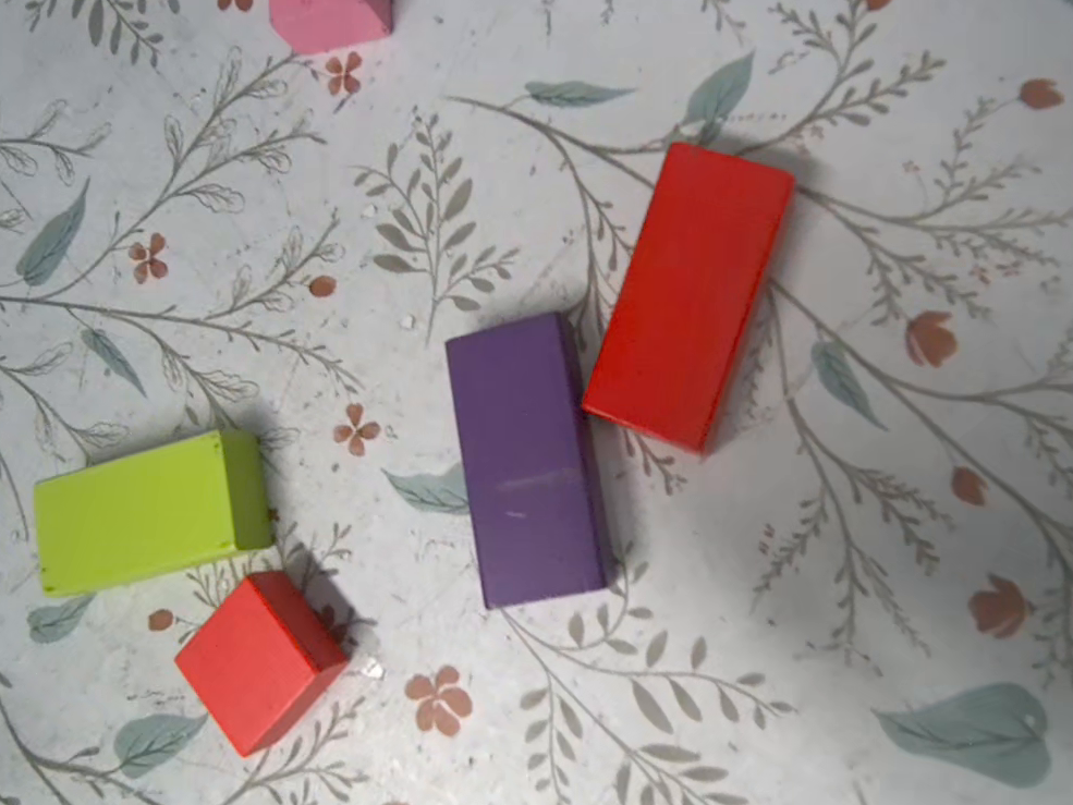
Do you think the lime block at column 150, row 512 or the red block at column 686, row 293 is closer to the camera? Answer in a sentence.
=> The lime block at column 150, row 512 and the red block at column 686, row 293 differ in depth, and the closer of them is the red block.
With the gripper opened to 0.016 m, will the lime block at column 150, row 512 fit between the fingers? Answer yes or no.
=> no
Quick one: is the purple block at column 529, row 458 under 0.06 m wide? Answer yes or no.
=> yes
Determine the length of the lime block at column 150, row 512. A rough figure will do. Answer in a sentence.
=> Physically, the lime block at column 150, row 512 is about 0.06 m in length.
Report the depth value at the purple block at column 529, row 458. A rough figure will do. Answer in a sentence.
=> The distance from the camera to the purple block at column 529, row 458 comes out to 0.17 m.
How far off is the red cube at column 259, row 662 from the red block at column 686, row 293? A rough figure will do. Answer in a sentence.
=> The actual distance between the red block at column 686, row 293 and the red cube at column 259, row 662 is close to 0.13 m.
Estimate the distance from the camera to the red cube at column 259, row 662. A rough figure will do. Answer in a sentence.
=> The distance from the camera to the red cube at column 259, row 662 is 0.18 m.
